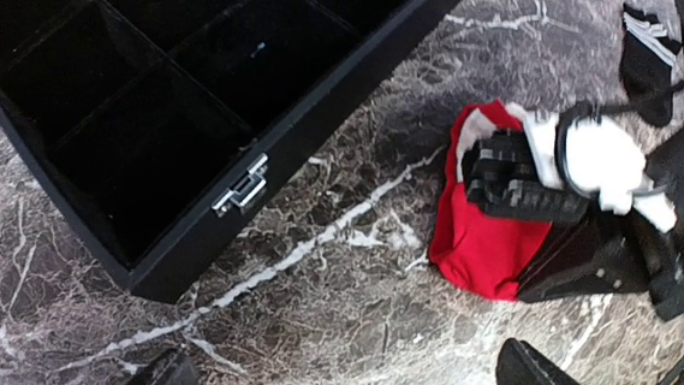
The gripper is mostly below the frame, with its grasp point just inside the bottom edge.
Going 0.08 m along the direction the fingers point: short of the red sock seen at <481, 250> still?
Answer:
Yep.
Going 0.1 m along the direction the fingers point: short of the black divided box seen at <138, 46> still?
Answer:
Yep.
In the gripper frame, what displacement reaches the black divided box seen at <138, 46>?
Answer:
Left by 11.9 cm, up by 5.6 cm, forward by 15.9 cm.
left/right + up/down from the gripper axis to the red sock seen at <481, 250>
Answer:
Right by 7.9 cm, down by 5.4 cm.
